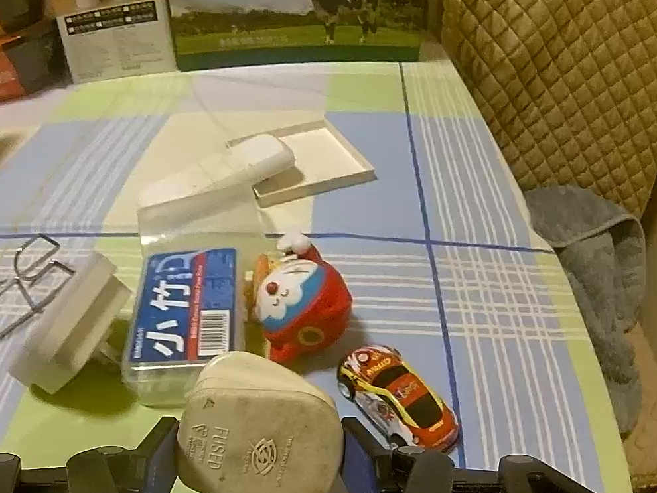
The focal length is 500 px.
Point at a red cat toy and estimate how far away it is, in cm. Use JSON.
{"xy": [301, 308], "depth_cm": 22.0}
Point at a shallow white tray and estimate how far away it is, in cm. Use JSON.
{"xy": [328, 169], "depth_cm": 35.6}
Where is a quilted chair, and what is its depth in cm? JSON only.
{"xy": [553, 42], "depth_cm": 50.2}
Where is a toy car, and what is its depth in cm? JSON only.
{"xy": [396, 397], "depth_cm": 20.4}
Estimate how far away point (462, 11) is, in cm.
50.4
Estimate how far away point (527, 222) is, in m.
0.306
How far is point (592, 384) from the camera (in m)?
0.219
